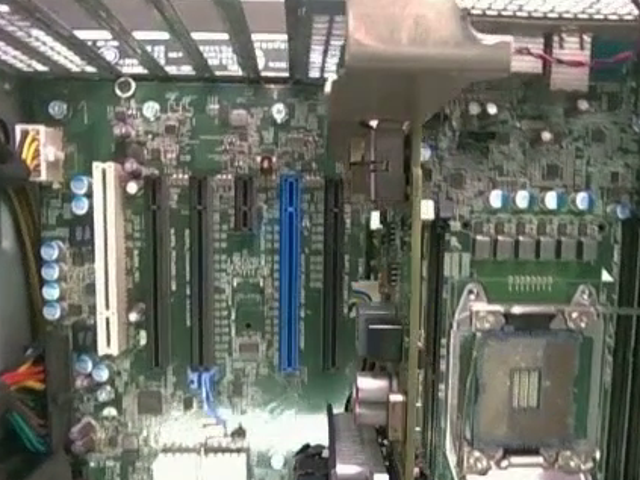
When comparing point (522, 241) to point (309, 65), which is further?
point (522, 241)

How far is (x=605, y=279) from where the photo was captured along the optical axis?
28.5cm

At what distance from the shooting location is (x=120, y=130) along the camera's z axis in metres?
0.270

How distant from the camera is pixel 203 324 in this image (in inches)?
10.81

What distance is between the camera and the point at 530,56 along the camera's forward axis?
0.253 metres

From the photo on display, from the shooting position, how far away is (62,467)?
253 millimetres

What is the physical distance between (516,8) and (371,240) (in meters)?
0.111

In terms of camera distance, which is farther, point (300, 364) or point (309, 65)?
point (300, 364)

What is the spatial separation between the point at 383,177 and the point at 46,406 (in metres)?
0.206

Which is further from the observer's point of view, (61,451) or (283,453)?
(283,453)

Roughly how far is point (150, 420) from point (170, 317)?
5.1 centimetres

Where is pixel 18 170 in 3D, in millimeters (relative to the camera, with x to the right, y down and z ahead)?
(-115, -26, 231)

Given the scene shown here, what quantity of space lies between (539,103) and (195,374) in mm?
203

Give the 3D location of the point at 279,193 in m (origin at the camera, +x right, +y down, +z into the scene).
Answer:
(-0.019, -0.021, 0.277)

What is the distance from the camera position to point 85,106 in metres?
0.275

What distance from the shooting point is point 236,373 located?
280 millimetres

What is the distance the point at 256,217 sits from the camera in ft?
0.912

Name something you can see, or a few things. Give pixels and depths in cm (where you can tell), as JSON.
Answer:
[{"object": "empty processor socket", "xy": [525, 374], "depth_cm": 28.5}, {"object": "gpu", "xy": [385, 299]}]
